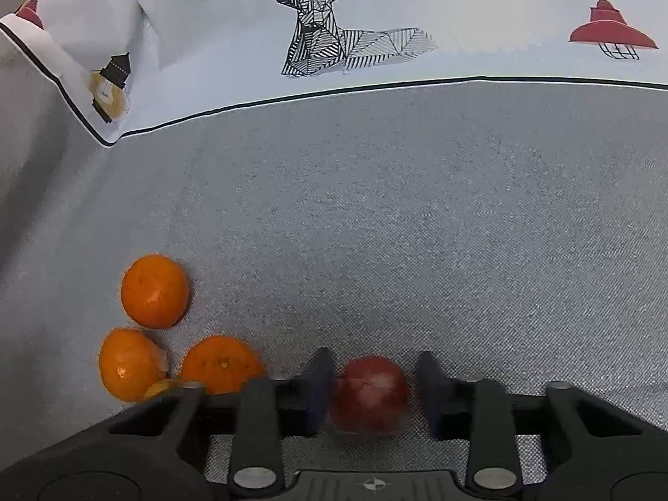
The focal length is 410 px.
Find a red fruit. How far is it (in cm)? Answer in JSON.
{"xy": [372, 392], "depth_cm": 13.0}
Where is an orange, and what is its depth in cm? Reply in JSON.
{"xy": [154, 291], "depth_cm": 18.3}
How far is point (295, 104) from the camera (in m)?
0.28
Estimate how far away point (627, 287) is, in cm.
16.4
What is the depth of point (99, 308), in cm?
21.6
